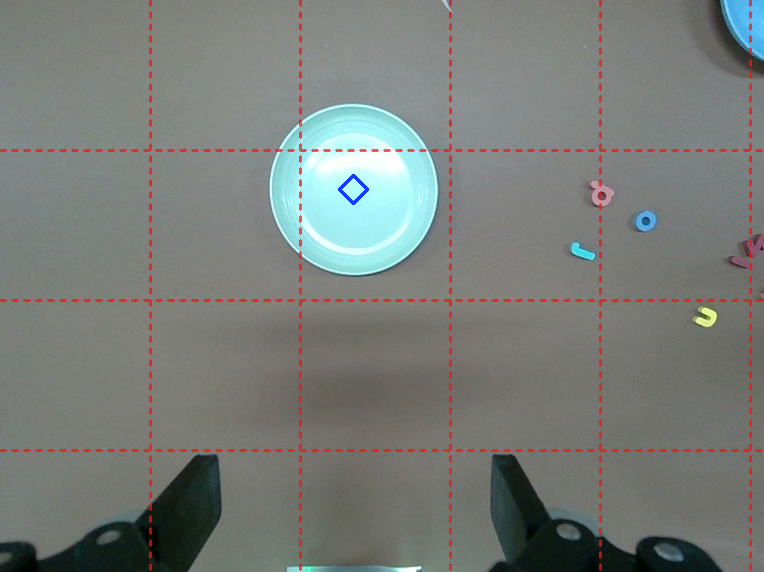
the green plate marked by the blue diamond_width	19.8 cm.
